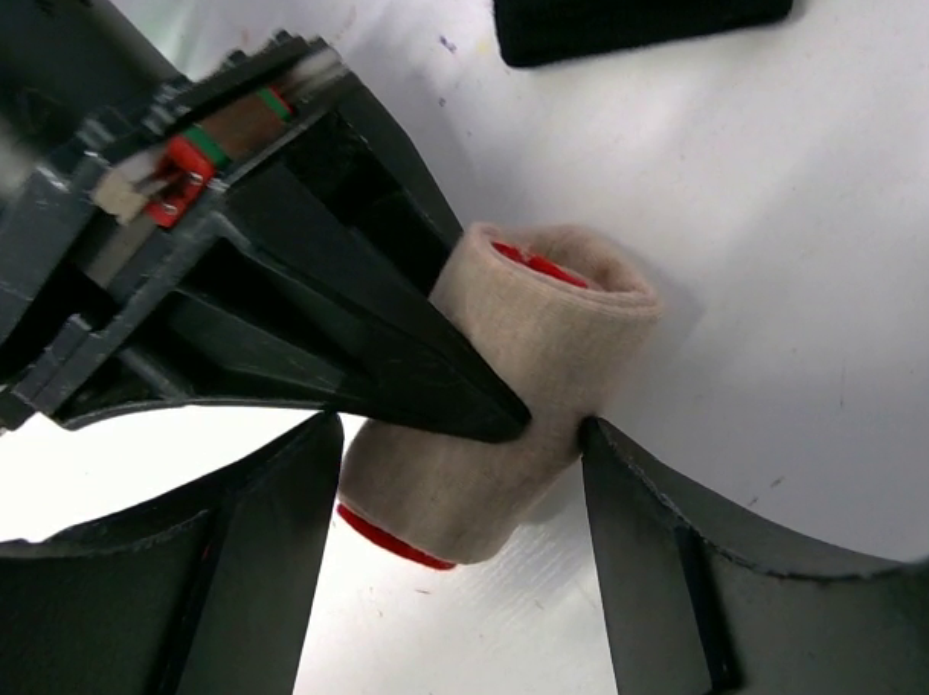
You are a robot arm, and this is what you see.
Distance from the claw tips to the beige sock is estimated at 1.8 centimetres.
